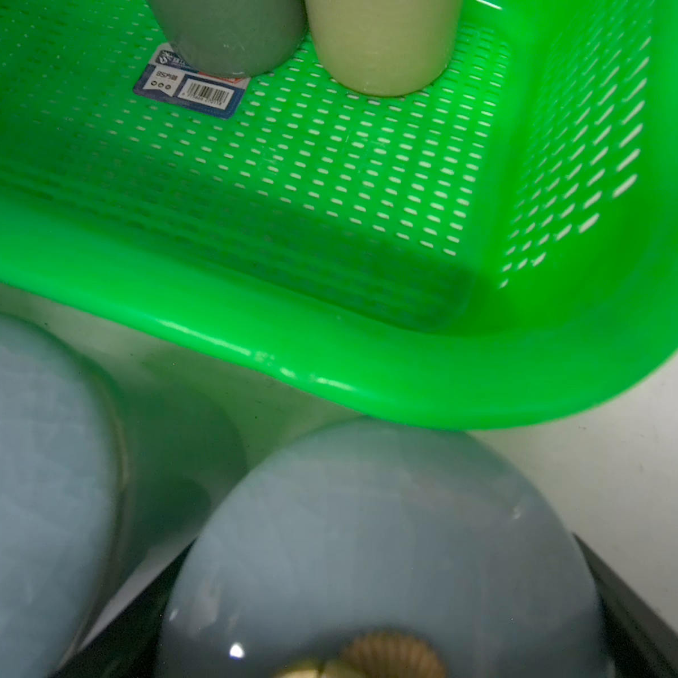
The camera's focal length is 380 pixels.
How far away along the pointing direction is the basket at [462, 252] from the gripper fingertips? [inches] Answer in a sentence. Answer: Moving straight along its axis, the tool tip reaches the level of the basket at [462, 252] after 4.5 in.
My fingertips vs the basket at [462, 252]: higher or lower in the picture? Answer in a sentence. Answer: In the picture, the fingertips appear lower than the basket at [462, 252].
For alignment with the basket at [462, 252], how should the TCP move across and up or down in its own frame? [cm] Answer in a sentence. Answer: The sideways and vertical offset from the gripper's axis to the basket at [462, 252] is 3.6 cm to the right and 4.1 cm up.
